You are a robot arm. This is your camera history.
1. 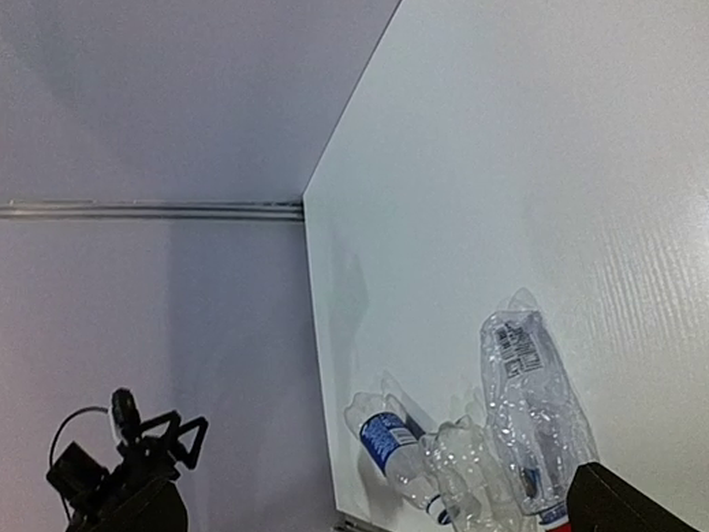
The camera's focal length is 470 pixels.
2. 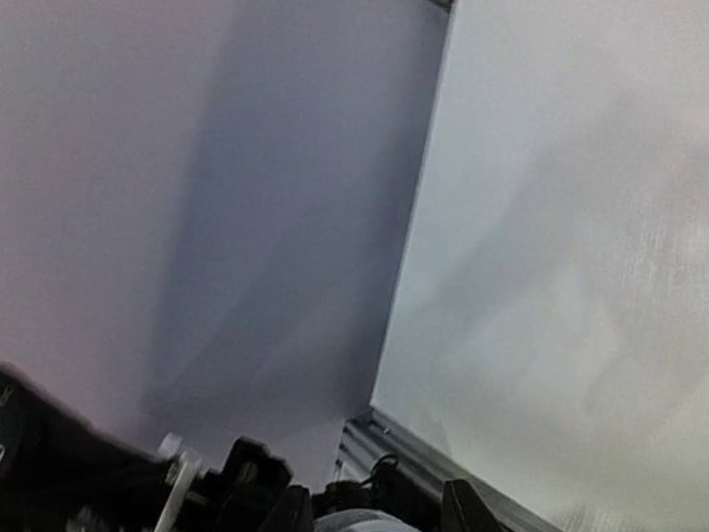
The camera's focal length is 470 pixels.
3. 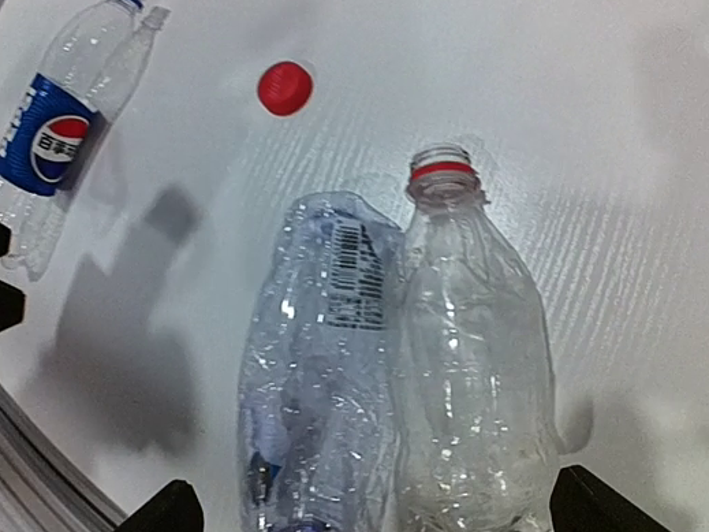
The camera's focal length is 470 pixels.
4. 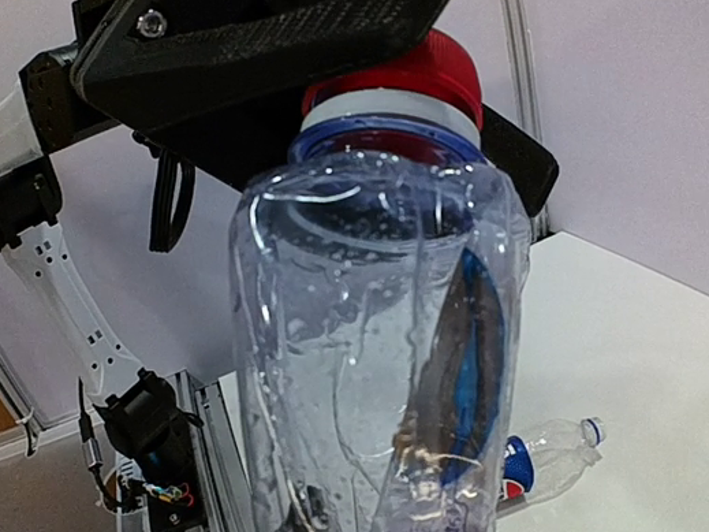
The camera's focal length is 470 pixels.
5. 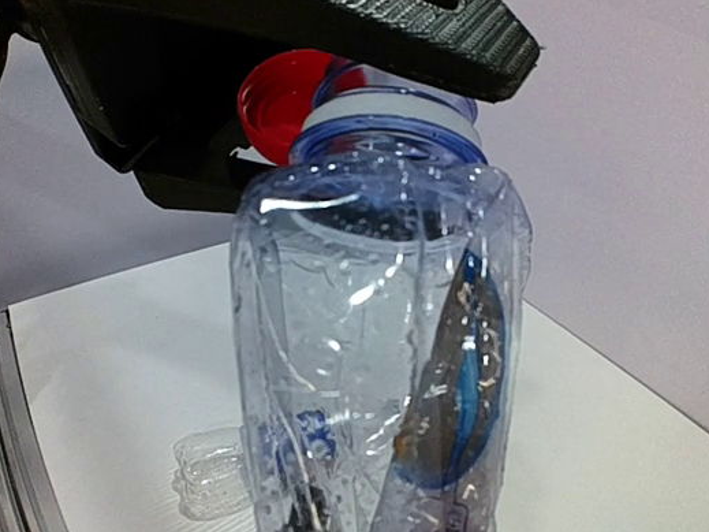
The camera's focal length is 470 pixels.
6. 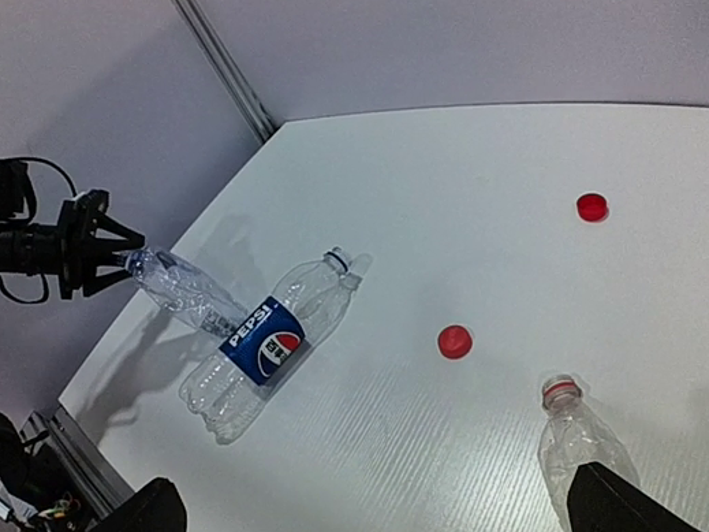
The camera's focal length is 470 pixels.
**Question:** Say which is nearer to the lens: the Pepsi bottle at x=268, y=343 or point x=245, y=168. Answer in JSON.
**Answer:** {"answer": "Pepsi bottle at x=268, y=343"}

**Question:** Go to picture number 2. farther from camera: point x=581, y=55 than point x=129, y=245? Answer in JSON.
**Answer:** {"answer": false}

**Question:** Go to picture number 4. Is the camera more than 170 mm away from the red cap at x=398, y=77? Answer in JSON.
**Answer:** {"answer": false}

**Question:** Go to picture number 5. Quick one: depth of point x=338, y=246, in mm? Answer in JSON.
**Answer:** {"answer_mm": 61}

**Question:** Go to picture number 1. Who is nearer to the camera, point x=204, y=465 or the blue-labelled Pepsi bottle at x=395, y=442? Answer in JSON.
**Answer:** {"answer": "blue-labelled Pepsi bottle at x=395, y=442"}

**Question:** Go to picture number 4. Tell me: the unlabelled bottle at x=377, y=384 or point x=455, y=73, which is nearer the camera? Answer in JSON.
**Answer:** {"answer": "unlabelled bottle at x=377, y=384"}

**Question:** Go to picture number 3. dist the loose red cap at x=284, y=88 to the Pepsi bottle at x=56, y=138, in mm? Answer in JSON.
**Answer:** {"answer_mm": 178}

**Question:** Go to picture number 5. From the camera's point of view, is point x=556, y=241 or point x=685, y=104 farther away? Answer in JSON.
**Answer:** {"answer": "point x=556, y=241"}

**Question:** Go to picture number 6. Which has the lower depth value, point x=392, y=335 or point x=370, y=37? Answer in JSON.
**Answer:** {"answer": "point x=392, y=335"}

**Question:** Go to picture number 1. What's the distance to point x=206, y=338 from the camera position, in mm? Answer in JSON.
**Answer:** {"answer_mm": 960}

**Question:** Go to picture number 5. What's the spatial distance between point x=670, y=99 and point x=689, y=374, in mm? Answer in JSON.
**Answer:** {"answer_mm": 399}

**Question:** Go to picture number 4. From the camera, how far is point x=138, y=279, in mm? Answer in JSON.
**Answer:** {"answer_mm": 637}

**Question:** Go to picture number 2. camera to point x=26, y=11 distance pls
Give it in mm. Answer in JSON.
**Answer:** {"answer_mm": 434}

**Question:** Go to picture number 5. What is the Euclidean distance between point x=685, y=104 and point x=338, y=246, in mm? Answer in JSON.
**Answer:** {"answer_mm": 651}

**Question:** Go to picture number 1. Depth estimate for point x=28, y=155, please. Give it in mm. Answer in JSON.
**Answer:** {"answer_mm": 772}

